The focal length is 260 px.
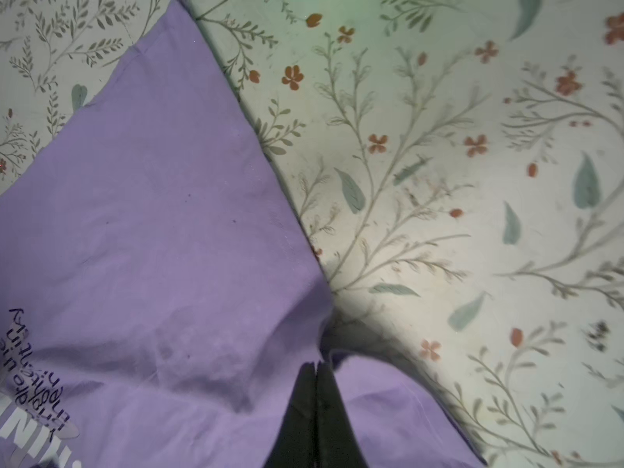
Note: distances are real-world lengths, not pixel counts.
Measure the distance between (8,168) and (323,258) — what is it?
0.34m

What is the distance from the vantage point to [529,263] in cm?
16.5

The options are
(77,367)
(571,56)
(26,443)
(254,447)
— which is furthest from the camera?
(26,443)

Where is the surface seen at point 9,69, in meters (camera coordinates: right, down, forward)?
(-0.302, -0.155, 0.264)

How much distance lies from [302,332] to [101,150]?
0.24 metres

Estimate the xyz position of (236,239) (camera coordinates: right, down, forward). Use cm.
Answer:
(-6.1, 0.4, 21.5)

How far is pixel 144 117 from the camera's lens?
22.8 centimetres

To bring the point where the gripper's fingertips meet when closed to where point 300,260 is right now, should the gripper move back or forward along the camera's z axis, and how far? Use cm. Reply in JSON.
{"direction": "forward", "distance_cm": 10.7}

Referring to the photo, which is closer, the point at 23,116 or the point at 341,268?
the point at 341,268

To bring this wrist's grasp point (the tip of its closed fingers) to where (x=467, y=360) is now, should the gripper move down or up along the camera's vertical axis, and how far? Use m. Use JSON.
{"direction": "down", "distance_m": 0.032}

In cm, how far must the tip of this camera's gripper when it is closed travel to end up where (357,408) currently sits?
12.5

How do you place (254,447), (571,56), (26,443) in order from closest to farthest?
(571,56), (254,447), (26,443)

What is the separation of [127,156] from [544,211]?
322 mm

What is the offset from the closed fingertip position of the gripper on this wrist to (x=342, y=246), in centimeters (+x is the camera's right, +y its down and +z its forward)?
(2.2, -4.0, 9.9)

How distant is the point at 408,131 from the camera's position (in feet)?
0.58

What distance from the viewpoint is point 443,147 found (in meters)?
0.17

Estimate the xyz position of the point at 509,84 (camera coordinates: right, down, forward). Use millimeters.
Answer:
(125, -88, 161)

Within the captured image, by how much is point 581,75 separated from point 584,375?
0.563ft

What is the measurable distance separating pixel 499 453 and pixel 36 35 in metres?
0.51

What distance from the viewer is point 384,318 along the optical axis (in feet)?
0.62

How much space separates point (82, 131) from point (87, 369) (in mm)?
211

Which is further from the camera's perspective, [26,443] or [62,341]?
[26,443]

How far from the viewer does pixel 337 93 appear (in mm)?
187

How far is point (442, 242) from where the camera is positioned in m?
0.18

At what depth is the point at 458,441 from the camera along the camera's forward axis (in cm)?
18.0

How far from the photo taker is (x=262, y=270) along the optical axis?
0.21m

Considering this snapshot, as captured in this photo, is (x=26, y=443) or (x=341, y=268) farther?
(x=26, y=443)
